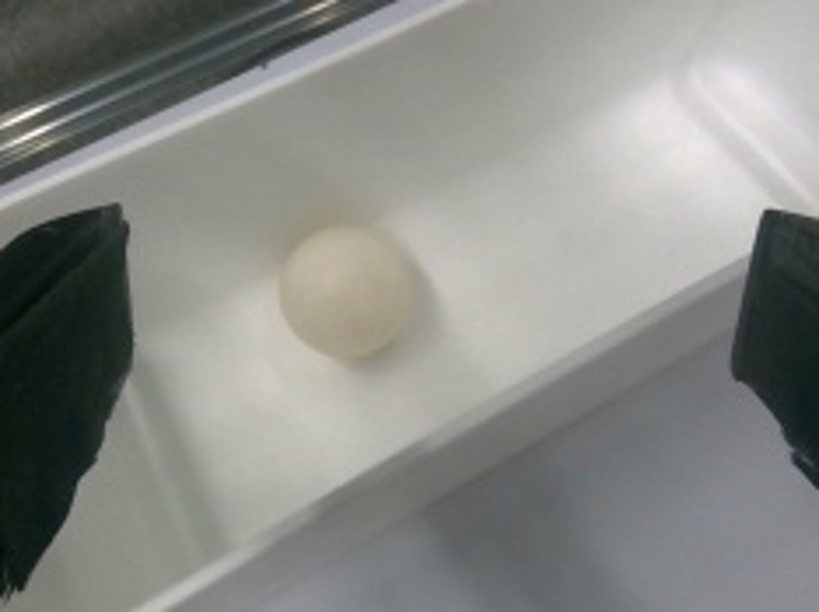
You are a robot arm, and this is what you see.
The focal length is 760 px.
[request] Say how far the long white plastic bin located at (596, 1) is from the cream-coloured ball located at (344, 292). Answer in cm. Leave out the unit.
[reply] 11.8
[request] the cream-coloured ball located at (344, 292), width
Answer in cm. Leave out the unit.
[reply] 4.4
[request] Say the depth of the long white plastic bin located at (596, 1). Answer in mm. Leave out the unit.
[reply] 229
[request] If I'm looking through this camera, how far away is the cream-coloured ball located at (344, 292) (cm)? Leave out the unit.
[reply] 24.3
